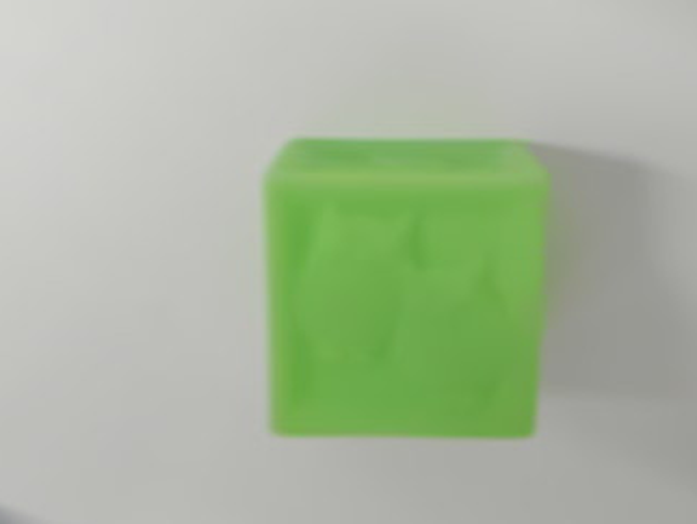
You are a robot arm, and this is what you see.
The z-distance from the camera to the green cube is 215 millimetres.
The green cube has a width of 54 millimetres.
